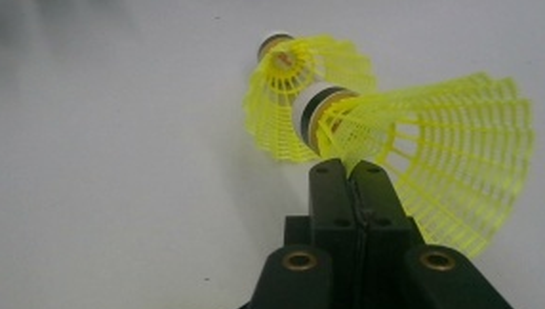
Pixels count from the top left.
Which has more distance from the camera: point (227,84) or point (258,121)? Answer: point (227,84)
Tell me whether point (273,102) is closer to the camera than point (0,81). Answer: yes
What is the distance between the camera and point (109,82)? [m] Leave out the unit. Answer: 0.25
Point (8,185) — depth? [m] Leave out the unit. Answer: 0.21
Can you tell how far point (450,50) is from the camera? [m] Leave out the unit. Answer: 0.26
